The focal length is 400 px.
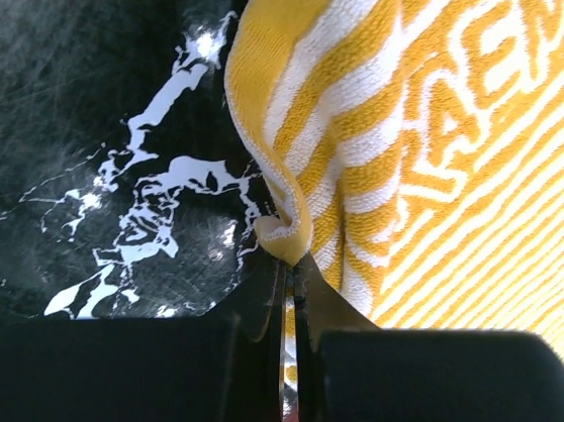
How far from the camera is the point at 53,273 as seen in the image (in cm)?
13.8

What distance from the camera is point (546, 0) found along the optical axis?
0.474 feet

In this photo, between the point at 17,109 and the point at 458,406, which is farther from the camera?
the point at 17,109

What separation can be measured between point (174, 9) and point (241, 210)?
0.07 metres

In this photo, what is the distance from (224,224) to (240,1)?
7.7 centimetres

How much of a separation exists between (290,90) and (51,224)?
3.44 inches

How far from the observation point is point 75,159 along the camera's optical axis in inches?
4.68

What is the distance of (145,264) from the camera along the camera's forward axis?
149 mm

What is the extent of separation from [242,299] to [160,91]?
0.07 m

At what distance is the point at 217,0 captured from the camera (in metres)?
0.11

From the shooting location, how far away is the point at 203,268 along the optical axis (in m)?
0.16

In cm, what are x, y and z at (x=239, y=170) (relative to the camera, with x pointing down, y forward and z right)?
(-1.5, 14.0, -1.5)

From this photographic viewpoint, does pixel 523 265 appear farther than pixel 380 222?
Yes

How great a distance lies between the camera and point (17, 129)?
0.11 metres

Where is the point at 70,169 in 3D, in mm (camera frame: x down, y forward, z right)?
(-13, 120, -64)

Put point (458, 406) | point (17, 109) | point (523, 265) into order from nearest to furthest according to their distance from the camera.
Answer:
point (458, 406) → point (17, 109) → point (523, 265)

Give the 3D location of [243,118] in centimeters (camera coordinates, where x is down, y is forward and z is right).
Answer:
(-2.8, 11.9, -1.2)

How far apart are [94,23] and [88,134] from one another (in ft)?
0.10

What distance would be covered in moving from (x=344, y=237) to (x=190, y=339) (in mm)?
113

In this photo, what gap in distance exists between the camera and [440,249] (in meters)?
0.21

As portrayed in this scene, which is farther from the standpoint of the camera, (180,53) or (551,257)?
(551,257)

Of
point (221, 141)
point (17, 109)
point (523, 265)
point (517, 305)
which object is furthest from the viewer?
point (517, 305)

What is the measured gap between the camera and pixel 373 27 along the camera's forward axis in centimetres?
10.5
